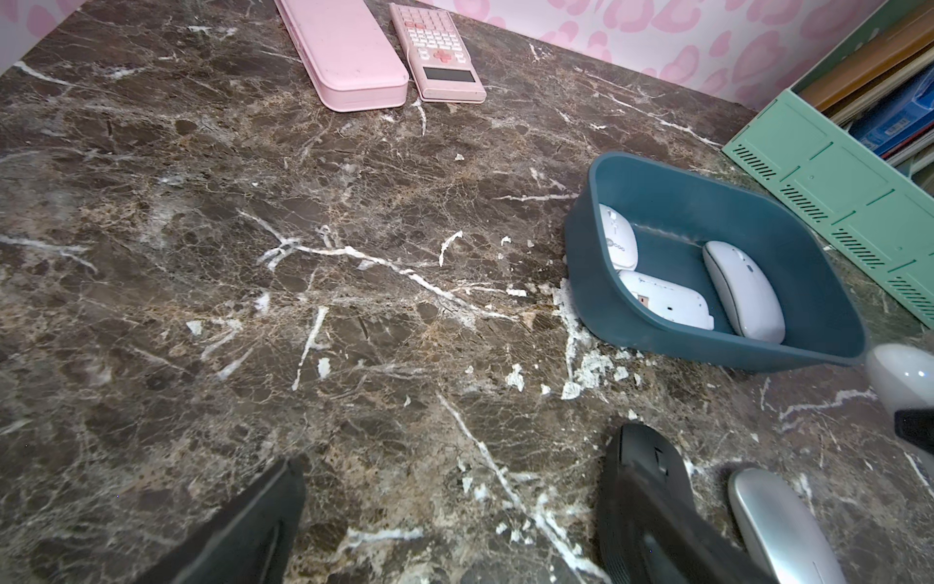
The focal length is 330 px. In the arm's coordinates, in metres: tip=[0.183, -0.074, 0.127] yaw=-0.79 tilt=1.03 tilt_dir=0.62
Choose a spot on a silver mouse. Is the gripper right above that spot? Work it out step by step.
Silver mouse: at (783, 538)
Where the gripper would land: (406, 488)
Gap right in the image ~ 0.250 m
Gap up in the image ~ -0.028 m
Image right, in the arm's axes = (cos(yaw), sin(yaw)) = (cos(-0.79), sin(-0.79)) = (0.704, -0.710)
Image up, in the arm's axes = (-sin(yaw), cos(yaw)) = (0.710, 0.704)
Move = gap right * image right + gap up * image up = 0.250 * (0.704, -0.710) + (-0.028) * (0.710, 0.704) = (0.156, -0.197) m
Goal = tip + move = (0.183, -0.074) + (0.156, -0.197) = (0.339, -0.271) m
Distance to move = sqrt(0.156**2 + (-0.197)**2) = 0.251 m
Lined up (within 0.02 m)? 0.251 >= 0.02, so no
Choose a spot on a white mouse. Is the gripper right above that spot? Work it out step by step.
White mouse: at (741, 282)
Where the gripper would land: (406, 488)
Gap right in the image ~ 0.305 m
Gap up in the image ~ 0.160 m
Image right, in the arm's axes = (cos(yaw), sin(yaw)) = (cos(-0.79), sin(-0.79)) = (0.704, -0.710)
Image up, in the arm's axes = (-sin(yaw), cos(yaw)) = (0.710, 0.704)
Move = gap right * image right + gap up * image up = 0.305 * (0.704, -0.710) + 0.160 * (0.710, 0.704) = (0.328, -0.104) m
Goal = tip + move = (0.183, -0.074) + (0.328, -0.104) = (0.511, -0.178) m
Distance to move = sqrt(0.328**2 + (-0.104)**2) = 0.344 m
Lined up (within 0.02 m)? 0.344 >= 0.02, so no
